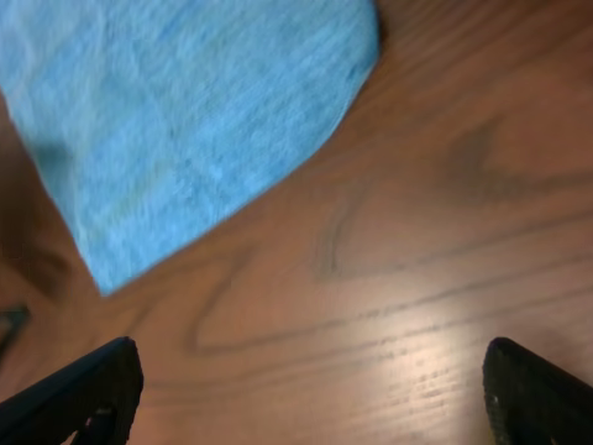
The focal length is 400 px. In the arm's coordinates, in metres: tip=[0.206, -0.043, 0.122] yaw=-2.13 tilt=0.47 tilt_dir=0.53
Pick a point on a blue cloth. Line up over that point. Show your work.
Blue cloth: at (179, 97)
Where the gripper would land: (410, 238)
Gap right in the picture ~ -0.149 m
Gap up in the picture ~ 0.076 m
Picture right, in the arm's axes = (cos(yaw), sin(yaw)) = (cos(-2.13), sin(-2.13)) = (-0.531, -0.848)
Picture up, in the arm's axes = (-sin(yaw), cos(yaw)) = (0.848, -0.531)
Move = gap right * picture right + gap up * picture up = -0.149 * (-0.531, -0.848) + 0.076 * (0.848, -0.531) = (0.144, 0.086) m
New position = tip + move = (0.206, -0.043) + (0.144, 0.086) = (0.350, 0.043) m
Distance to move = sqrt(0.144**2 + 0.086**2) = 0.168 m
Lined up before moving (within 0.02 m)? 0.168 >= 0.02, so no
